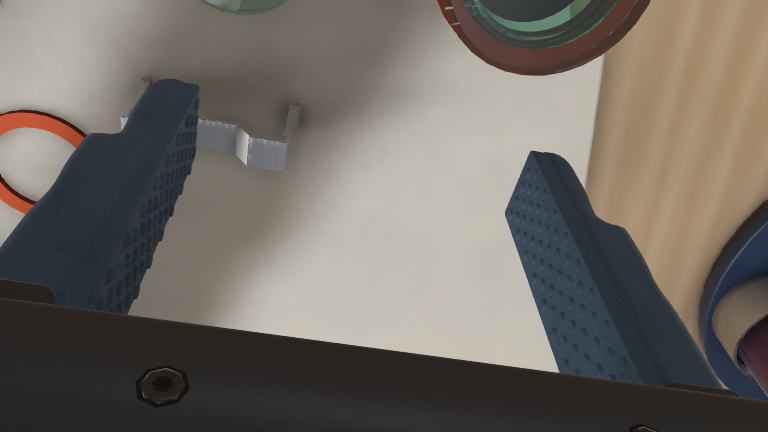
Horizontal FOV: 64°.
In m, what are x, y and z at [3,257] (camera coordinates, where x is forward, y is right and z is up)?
(0.083, -0.051, -0.006)

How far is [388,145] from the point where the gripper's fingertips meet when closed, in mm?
144

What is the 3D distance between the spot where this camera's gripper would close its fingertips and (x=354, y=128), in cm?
13.9

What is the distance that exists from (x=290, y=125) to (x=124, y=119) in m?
0.065

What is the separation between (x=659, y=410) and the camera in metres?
0.070

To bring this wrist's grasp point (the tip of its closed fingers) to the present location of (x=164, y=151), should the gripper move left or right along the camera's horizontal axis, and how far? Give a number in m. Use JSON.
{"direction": "left", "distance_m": 0.036}

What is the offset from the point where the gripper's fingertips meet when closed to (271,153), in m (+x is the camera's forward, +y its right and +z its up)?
(0.099, -0.041, 0.010)

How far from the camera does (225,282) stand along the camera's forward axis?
1.113 ft

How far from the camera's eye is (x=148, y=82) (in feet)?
0.879

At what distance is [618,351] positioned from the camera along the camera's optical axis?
10.1 cm

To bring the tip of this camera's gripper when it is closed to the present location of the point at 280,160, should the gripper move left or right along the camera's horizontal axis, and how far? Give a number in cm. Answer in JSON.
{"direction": "left", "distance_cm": 3.7}

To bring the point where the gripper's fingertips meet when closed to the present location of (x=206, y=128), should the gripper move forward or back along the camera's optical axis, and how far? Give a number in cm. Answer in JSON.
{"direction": "forward", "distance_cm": 10.1}

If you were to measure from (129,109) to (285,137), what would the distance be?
6.2 cm

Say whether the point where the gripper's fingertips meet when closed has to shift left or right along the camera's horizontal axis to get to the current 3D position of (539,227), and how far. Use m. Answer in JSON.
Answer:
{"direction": "right", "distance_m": 0.040}

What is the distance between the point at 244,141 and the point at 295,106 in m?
0.036

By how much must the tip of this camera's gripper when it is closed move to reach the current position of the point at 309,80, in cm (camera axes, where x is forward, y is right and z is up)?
(12.3, -2.8, 4.5)

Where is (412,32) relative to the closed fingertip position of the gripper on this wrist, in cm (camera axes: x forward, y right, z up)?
(11.2, 1.7, 6.3)

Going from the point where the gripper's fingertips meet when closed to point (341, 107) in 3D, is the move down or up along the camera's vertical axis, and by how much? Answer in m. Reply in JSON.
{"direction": "up", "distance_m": 0.034}

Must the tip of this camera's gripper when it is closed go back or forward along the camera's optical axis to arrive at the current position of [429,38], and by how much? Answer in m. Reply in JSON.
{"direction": "forward", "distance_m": 0.114}

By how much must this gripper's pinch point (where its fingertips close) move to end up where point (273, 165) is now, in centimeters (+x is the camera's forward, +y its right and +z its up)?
(10.2, -4.1, 0.5)
